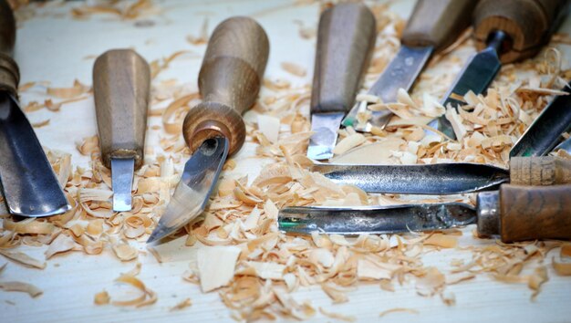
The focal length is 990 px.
How far are the hand tool at 216,116 and the steel blade at 377,219 from each other, in cm?
13.5 centimeters
Tell me how far into the scene the hand tool at 216,116 sits, measured from the camera. Report lengths in cm.
67.8 centimeters
need distance the spot at 229,67 to the spot at 258,257
Report lengths in cm.
16.8 centimeters
Which of these is closer to the viewer: the spot at 500,80 or the steel blade at 377,219?
The steel blade at 377,219
The spot at 258,257 vs the spot at 229,67, which is nearer the lens?
The spot at 258,257
How much distance separates the camera from the spot at 246,242, in cm?
63.6 centimeters
